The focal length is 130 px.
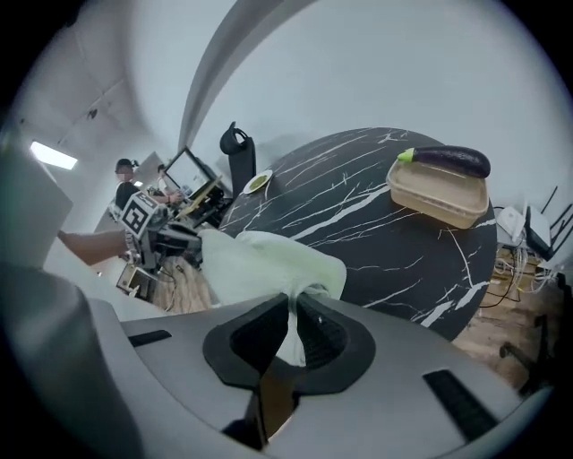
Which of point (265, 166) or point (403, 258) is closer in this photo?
point (403, 258)

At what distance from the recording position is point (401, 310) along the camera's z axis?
0.118m

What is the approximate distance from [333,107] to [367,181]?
529 millimetres

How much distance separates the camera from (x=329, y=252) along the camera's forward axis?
21.7 centimetres

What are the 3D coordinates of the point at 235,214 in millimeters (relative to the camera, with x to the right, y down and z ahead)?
(-213, -53, 496)

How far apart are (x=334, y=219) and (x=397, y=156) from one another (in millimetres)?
252

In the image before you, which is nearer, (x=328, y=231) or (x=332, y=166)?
(x=328, y=231)

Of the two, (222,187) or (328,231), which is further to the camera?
(222,187)

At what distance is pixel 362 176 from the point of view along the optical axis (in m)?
0.288

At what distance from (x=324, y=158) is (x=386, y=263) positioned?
39.8 centimetres

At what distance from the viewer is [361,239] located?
20.1 centimetres

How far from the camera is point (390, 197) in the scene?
0.217 meters

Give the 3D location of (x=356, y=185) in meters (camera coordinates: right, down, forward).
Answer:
(0.147, -0.097, 0.280)

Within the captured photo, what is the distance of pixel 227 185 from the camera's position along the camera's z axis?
7.142 feet

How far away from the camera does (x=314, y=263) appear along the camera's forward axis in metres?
0.211

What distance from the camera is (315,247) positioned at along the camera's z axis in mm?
235

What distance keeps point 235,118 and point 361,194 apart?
3.911 feet
